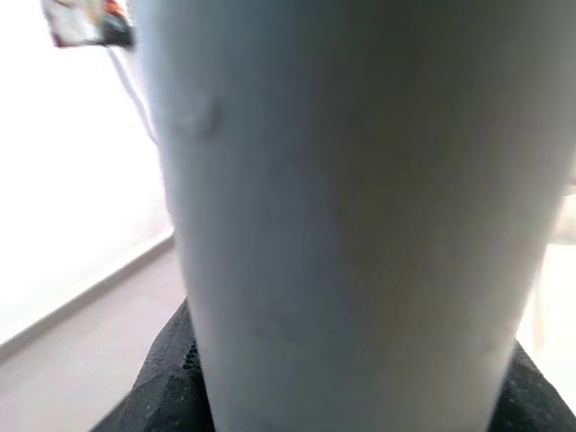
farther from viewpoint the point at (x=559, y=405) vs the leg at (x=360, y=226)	the point at (x=559, y=405)
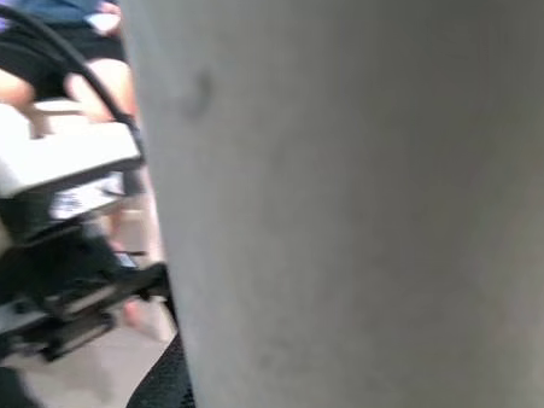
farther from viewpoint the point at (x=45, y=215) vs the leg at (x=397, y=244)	the point at (x=45, y=215)
